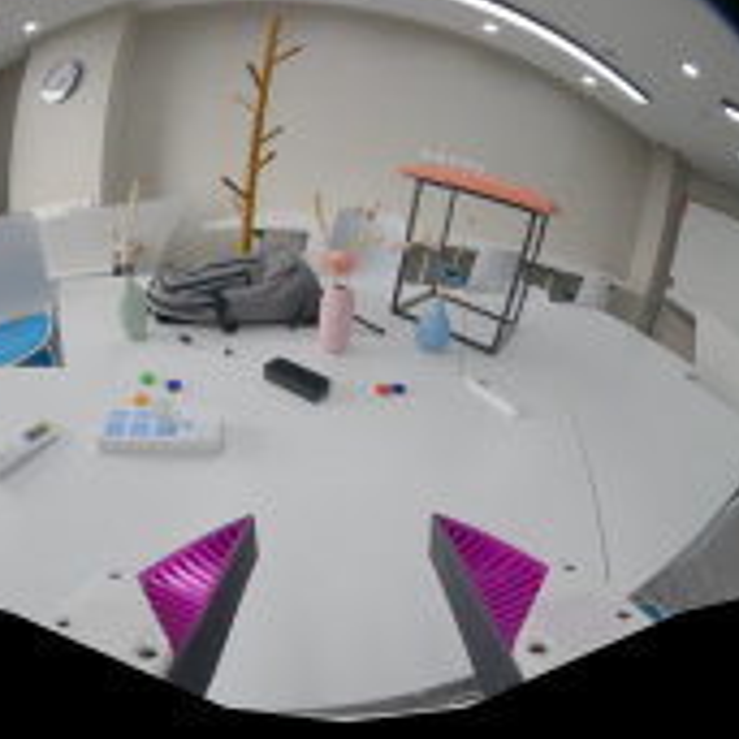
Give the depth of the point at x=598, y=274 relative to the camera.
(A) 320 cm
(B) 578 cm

A

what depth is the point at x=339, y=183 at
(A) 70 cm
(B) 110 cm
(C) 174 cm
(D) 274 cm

D

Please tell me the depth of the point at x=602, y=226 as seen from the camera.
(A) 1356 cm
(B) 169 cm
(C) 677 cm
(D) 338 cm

D

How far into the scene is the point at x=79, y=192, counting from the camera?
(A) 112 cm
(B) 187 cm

B

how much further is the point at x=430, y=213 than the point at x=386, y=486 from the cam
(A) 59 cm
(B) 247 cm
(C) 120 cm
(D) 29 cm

B

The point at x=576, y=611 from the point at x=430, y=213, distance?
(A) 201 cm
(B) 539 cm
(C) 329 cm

C

